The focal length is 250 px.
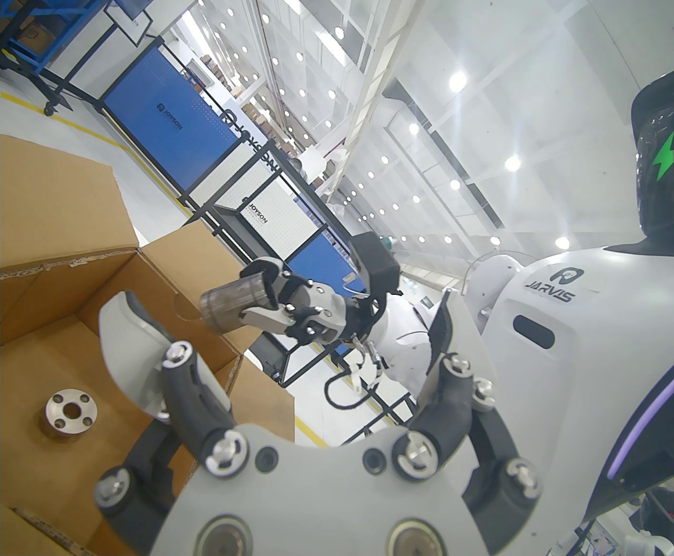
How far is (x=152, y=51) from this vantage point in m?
2.545

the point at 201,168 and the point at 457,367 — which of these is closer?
the point at 457,367

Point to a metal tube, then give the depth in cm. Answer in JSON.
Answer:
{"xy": [231, 304], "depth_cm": 25.2}

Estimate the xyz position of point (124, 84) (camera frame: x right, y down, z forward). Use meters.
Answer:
(-2.205, -2.212, 2.598)

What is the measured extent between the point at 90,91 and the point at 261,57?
164.32 inches

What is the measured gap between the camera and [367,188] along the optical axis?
6729mm

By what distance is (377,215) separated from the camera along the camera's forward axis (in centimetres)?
688.6

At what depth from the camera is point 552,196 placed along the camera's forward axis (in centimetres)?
422.9

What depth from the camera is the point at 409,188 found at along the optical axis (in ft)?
21.636

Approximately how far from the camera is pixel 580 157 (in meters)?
3.661

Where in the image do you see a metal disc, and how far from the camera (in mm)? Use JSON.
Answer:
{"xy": [71, 410], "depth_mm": 285}

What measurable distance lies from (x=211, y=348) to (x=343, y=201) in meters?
6.870

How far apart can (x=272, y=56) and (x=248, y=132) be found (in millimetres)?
4318

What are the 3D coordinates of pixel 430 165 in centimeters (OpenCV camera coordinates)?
(256.2, -274.9, 583.4)

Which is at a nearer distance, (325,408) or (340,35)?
(325,408)

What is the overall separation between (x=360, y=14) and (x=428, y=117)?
7.280 ft

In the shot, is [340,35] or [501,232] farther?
[501,232]

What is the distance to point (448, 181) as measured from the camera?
5.788 metres

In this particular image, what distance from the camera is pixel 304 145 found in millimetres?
6356
